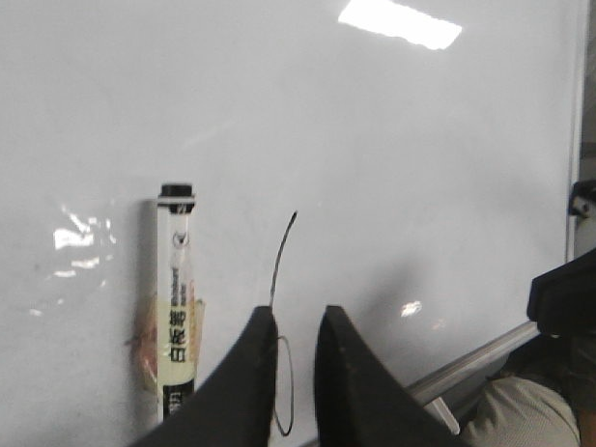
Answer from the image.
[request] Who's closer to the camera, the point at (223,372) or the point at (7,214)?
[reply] the point at (223,372)
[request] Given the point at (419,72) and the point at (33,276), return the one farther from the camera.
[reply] the point at (419,72)
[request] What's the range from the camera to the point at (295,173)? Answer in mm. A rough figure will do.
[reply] approximately 244 millimetres
